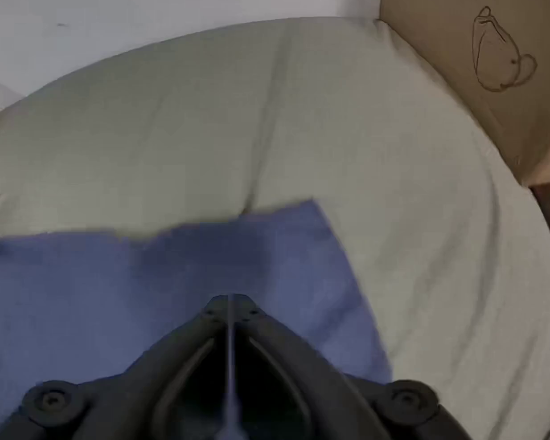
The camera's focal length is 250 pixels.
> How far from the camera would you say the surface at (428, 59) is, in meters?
0.396 m
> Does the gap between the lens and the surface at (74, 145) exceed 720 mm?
No
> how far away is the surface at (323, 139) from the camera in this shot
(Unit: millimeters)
284 mm
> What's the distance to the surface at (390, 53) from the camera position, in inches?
15.9 in
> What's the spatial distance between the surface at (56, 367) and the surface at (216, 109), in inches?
14.8 in
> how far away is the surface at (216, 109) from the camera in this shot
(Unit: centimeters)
32.6 cm
